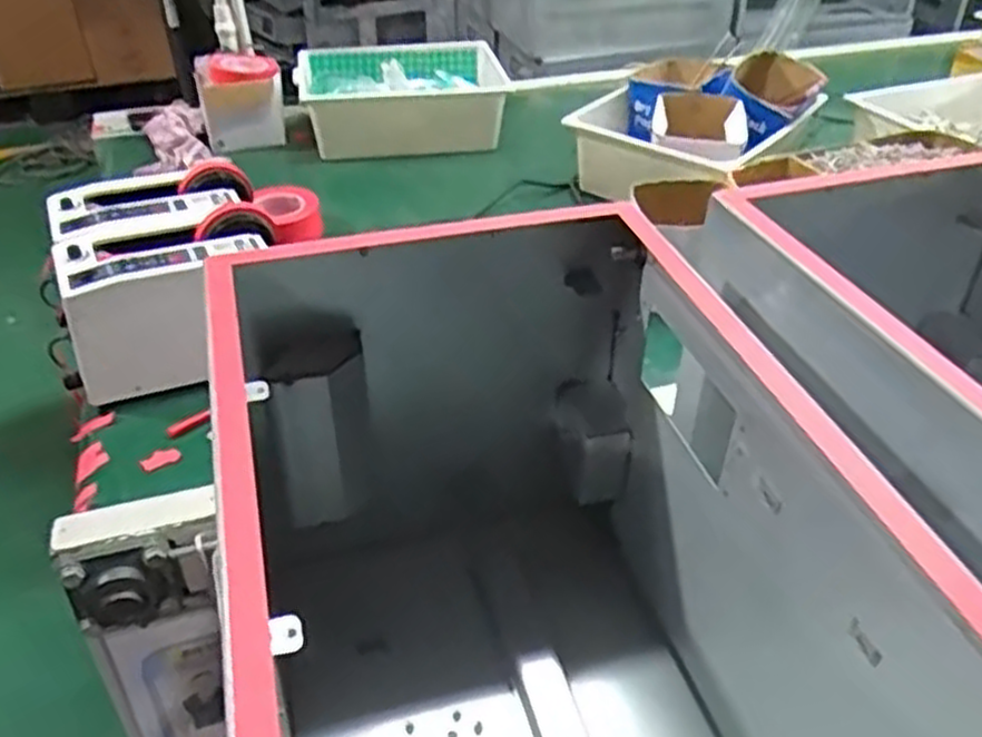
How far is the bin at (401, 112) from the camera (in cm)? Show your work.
Endpoints: (299, 96), (510, 84)
Physical size ≈ 38.9 cm
Size in pixels = sqrt((510 - 299)^2 + (96 - 84)^2) = 211 px
Focal length ≈ 870 px
Distance = focal length * physical size / size in pixels = 870 * 38.9 / 211 = 160.4 cm
